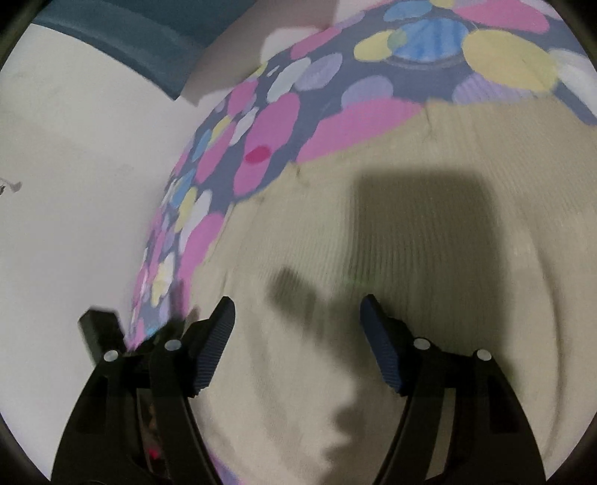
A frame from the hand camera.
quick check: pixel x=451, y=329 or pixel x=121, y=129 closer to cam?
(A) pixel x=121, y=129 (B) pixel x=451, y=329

B

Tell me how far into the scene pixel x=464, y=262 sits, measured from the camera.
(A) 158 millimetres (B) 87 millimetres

B

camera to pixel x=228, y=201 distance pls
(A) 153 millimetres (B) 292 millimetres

B

